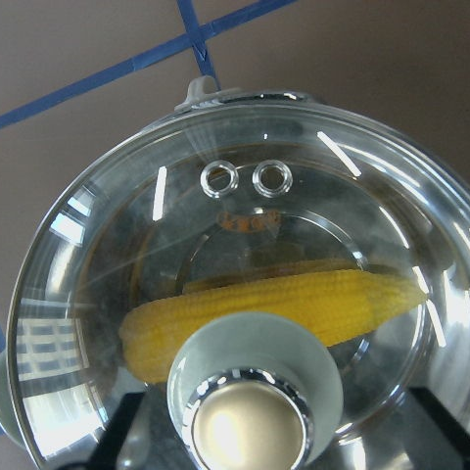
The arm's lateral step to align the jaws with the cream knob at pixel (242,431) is 1 centimetre to the left.
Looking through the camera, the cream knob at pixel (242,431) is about 15 centimetres away.
